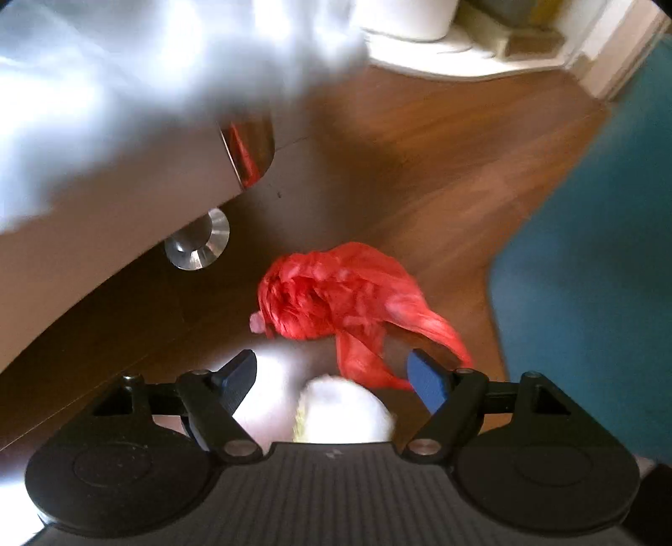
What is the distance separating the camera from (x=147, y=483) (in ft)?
0.143

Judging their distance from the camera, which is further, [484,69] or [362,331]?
[484,69]

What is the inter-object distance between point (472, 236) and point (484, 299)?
0.230ft

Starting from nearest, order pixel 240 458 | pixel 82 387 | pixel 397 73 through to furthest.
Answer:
pixel 240 458 < pixel 82 387 < pixel 397 73

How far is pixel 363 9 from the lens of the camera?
37.2 cm

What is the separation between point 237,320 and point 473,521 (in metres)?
0.273

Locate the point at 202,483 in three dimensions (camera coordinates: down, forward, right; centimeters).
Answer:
(3.7, 4.7, -2.5)

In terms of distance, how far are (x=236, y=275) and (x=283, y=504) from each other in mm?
269

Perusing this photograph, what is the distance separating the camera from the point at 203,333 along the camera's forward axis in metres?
0.281

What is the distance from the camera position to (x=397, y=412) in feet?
0.915

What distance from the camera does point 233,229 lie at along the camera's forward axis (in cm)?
30.5

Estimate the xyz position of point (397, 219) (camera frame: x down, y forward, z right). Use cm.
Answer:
(-6.5, 32.3, 6.3)

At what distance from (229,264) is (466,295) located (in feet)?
0.783

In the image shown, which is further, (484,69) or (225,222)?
(484,69)

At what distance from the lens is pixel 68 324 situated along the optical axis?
0.265 meters

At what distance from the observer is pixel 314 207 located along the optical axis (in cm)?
31.8

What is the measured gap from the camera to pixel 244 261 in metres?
0.299

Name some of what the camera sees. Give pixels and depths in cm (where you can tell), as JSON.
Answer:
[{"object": "crumpled red plastic bag", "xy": [332, 303]}, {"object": "teal trash bin", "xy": [588, 273]}, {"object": "blurred quilt", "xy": [126, 63]}, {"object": "white wad", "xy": [349, 403], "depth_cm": 24.3}]
